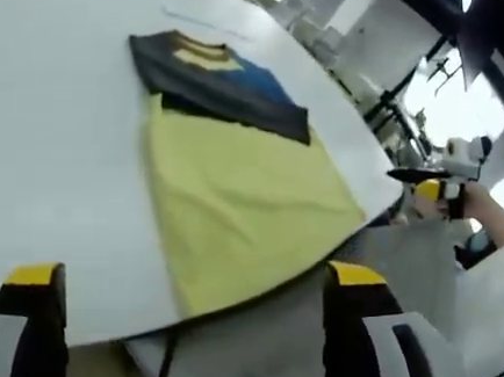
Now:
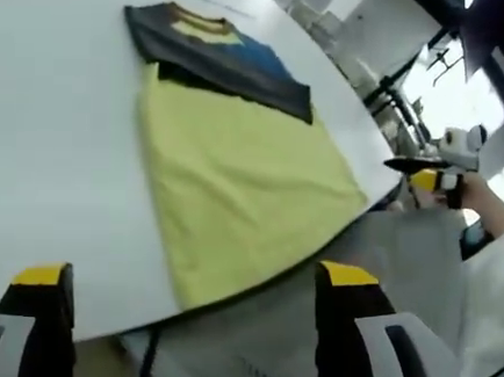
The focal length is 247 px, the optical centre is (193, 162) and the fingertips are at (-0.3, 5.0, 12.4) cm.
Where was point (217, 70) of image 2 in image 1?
[218, 98]
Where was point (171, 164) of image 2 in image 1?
[174, 188]
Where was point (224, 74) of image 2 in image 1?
[224, 102]
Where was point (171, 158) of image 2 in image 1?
[174, 183]
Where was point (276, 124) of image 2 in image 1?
[275, 148]
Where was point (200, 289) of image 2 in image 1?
[200, 300]
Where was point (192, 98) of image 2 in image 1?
[193, 126]
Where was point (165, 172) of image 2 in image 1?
[168, 196]
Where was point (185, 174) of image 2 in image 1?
[187, 198]
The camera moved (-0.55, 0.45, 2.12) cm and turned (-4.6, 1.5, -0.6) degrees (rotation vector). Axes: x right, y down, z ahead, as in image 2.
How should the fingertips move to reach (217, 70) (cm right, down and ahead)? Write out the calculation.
Same point in image 1: (218, 98)
Lens distortion: small
Without the rotation = (218, 98) rotated by (4.6, -1.5, 0.6) degrees = (213, 77)
Disparity in y = 77 - 70 = 7 px, too small to triangulate
Estimated depth ≈ 31.5 cm
Right of the camera ≈ 3.3 cm
Down from the camera ≈ -12.4 cm
Offset = (right, down, depth) - fingertips = (3.3, -12.4, 31.5) - (-0.3, 5.0, 12.4) = (3.6, -17.4, 19.1) cm
Would closing now pinch that exact spot? no
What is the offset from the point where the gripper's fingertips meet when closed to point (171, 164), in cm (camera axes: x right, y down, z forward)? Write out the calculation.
Same point in image 1: (174, 188)
Lens distortion: small
Without the rotation = (174, 188) rotated by (4.6, -1.5, 0.6) degrees = (167, 168)
Disparity in x = 167 - 171 = -4 px, too small to triangulate
Estimated depth ≈ 20.2 cm
Right of the camera = (x - centre x) * depth / focal length = (171 - 193) * 20.2 / 247 = -1.8 cm
Down from the camera = (y - centre y) * depth / focal length = (164 - 162) * 20.2 / 247 = 0.2 cm
Offset = (right, down, depth) - fingertips = (-1.8, 0.2, 20.2) - (-0.3, 5.0, 12.4) = (-1.5, -4.8, 7.8) cm
Would closing now pinch that exact spot? no
